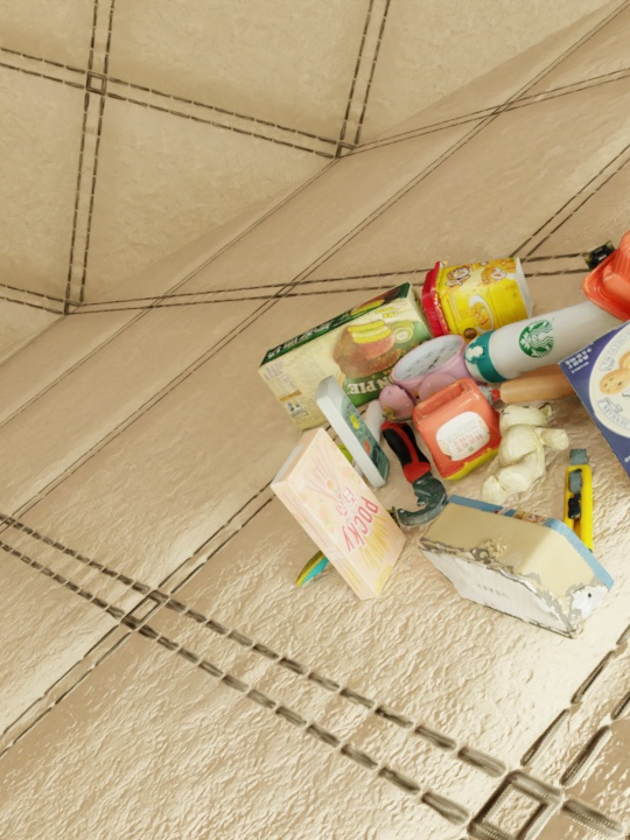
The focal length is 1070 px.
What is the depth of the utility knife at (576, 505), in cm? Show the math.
Edges: (584, 448), (584, 545)
Physical size across the line of sight ~ 8.9 cm
Size in the image = 545 - 448 = 97 px
Depth = focal length * physical size / size in the image = 1070 * 8.9 / 97 = 98.2 cm
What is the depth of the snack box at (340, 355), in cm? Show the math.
Edges: (275, 398), (427, 322)
Physical size across the line of sight ~ 23.1 cm
Size in the image = sqrt((427 - 275)**2 + (398 - 322)**2) = 170 px
Depth = focal length * physical size / size in the image = 1070 * 23.1 / 170 = 145.4 cm
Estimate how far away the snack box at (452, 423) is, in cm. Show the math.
Edges: (438, 391), (481, 465)
Physical size across the line of sight ~ 9.2 cm
Size in the image = sqrt((481 - 438)**2 + (465 - 391)**2) = 86 px
Depth = focal length * physical size / size in the image = 1070 * 9.2 / 86 = 114.5 cm
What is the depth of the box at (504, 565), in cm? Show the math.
Edges: (426, 527), (605, 595)
Physical size across the line of sight ~ 16.1 cm
Size in the image = sqrt((605 - 426)**2 + (595 - 527)**2) = 191 px
Depth = focal length * physical size / size in the image = 1070 * 16.1 / 191 = 90.2 cm
